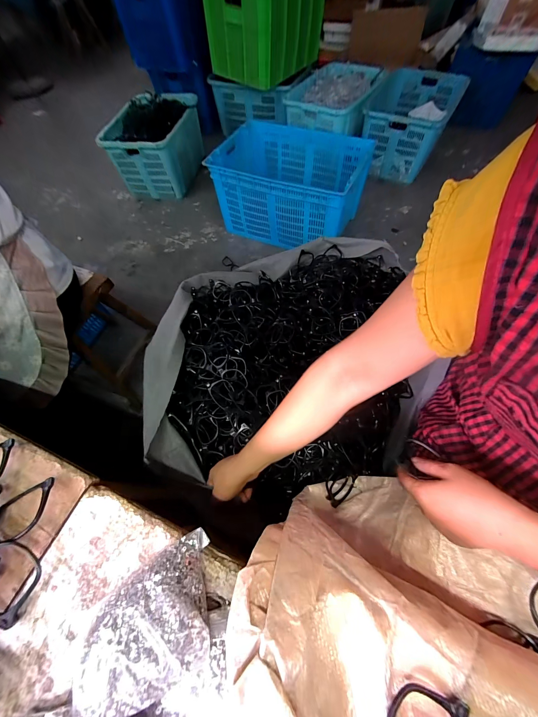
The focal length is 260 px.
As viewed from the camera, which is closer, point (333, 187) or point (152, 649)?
point (152, 649)

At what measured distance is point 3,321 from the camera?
57.5 centimetres

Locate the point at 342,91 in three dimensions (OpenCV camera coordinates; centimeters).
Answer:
(48.7, -177.3, 172.2)

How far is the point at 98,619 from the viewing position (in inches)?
8.08

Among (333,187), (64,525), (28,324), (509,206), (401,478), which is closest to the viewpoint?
(509,206)

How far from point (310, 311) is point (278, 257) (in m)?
0.221

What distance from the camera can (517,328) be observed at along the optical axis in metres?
0.171

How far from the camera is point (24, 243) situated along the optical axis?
1.934ft

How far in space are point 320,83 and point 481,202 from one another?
2361 millimetres

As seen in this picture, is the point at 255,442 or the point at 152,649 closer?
the point at 152,649

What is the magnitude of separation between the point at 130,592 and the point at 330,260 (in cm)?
82.3

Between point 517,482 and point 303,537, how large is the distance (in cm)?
26.3

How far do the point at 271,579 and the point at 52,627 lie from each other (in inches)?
7.72

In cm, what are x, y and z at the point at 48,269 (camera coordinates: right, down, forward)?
(-54.0, -21.8, 63.6)

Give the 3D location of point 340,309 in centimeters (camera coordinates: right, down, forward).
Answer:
(18.8, -12.7, 67.9)

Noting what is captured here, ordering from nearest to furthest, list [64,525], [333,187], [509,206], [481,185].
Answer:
[509,206] < [481,185] < [64,525] < [333,187]

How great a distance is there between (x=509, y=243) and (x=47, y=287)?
0.821 meters

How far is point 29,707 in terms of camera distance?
0.202 meters

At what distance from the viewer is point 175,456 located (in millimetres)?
497

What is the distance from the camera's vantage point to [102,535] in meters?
0.254

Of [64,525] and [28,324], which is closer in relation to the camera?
[64,525]

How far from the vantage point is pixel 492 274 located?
0.170 meters

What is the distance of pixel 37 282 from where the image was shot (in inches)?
23.71
